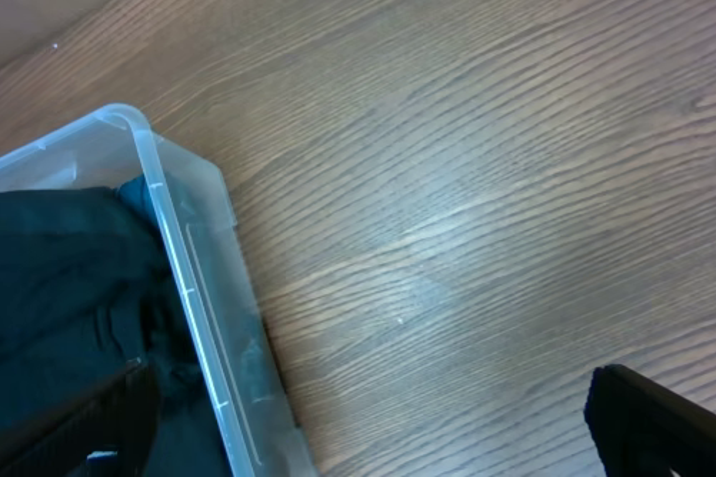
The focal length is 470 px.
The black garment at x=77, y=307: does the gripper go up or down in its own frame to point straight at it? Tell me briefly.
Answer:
Move the gripper down.
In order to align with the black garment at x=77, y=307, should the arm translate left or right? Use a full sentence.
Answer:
To line up with the black garment at x=77, y=307, the gripper must shift left.
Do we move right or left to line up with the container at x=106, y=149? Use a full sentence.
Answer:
Aligning the TCP with the container requires a shift to the left.
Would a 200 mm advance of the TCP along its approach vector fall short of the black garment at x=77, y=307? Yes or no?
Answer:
Yes.
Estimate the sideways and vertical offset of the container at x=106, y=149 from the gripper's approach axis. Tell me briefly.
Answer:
Go 221 mm to the left and 35 mm down.
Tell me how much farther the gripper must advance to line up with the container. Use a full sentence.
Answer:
The fingertips would come level with the container after a forward move of 294 mm.
